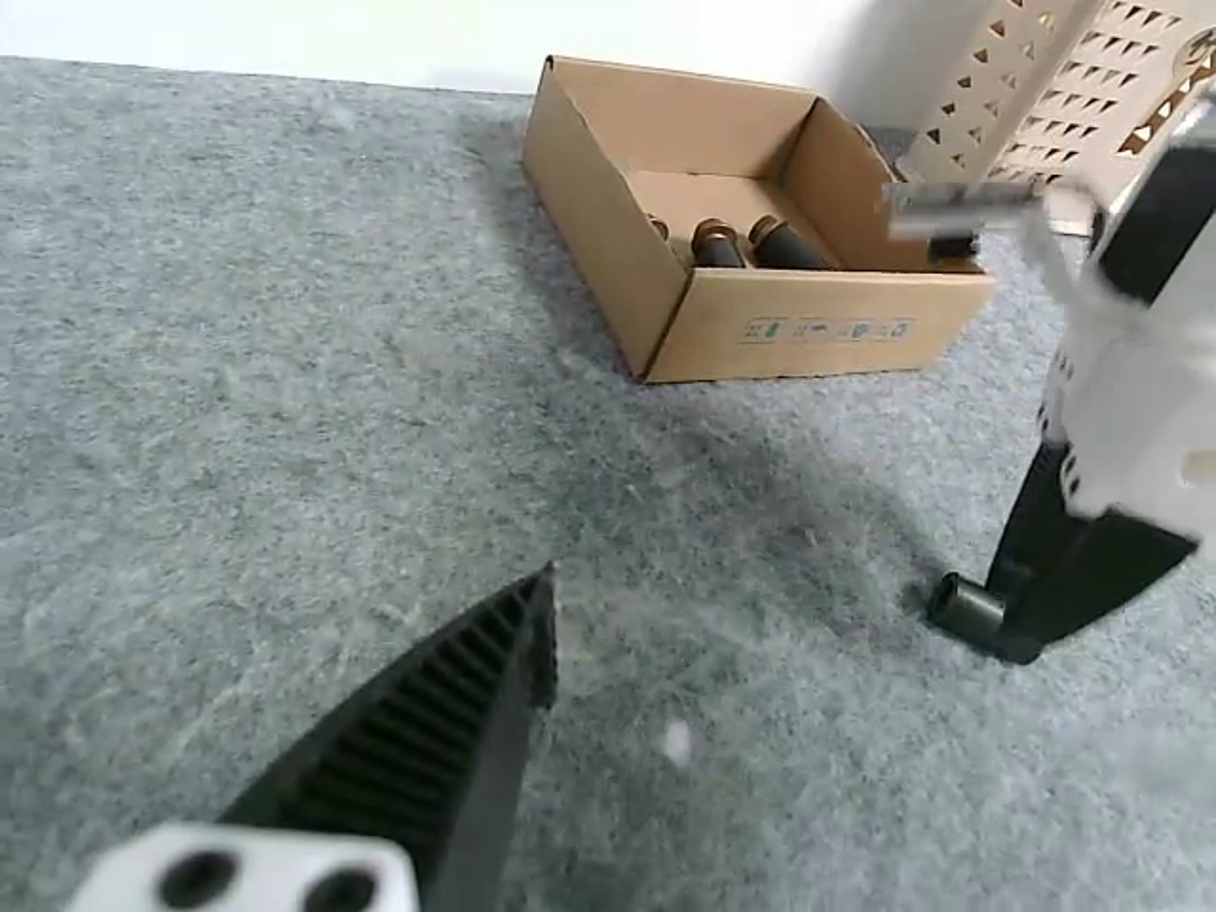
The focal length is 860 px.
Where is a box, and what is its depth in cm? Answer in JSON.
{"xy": [627, 143], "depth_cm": 41.2}
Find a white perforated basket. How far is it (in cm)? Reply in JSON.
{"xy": [1066, 86], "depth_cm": 44.9}
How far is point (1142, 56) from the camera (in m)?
0.447
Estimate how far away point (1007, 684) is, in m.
0.275
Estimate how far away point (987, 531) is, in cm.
32.5
